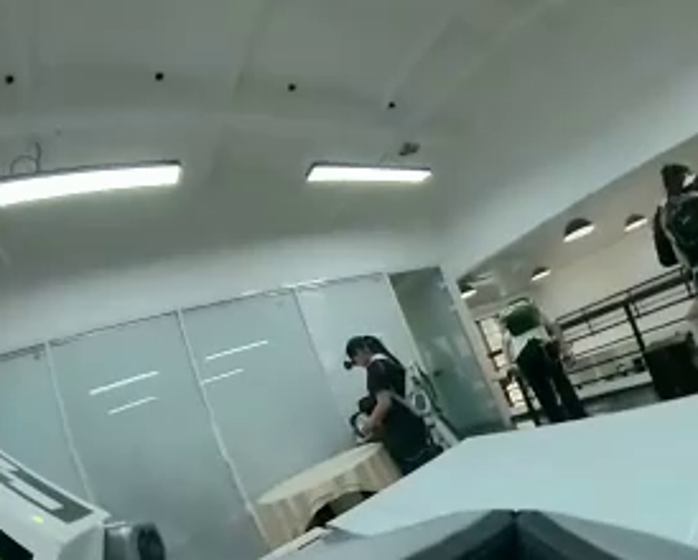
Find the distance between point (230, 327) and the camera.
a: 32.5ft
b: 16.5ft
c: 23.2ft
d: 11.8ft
d: 11.8ft
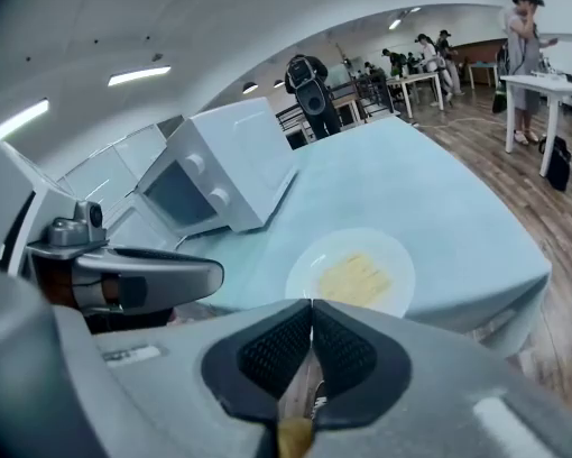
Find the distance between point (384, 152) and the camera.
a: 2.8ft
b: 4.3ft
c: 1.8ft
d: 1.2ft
d: 1.2ft
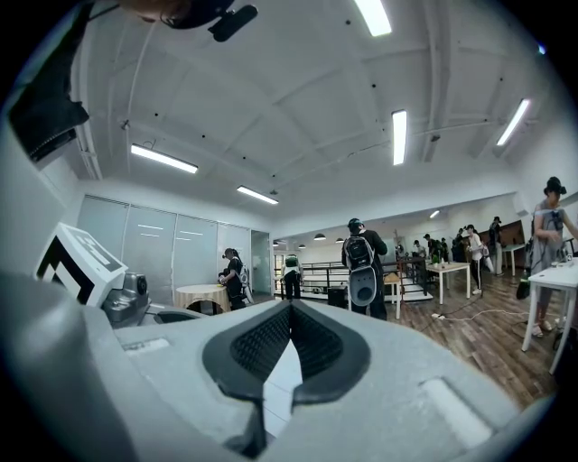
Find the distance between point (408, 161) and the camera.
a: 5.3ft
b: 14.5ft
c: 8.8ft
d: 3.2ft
c: 8.8ft
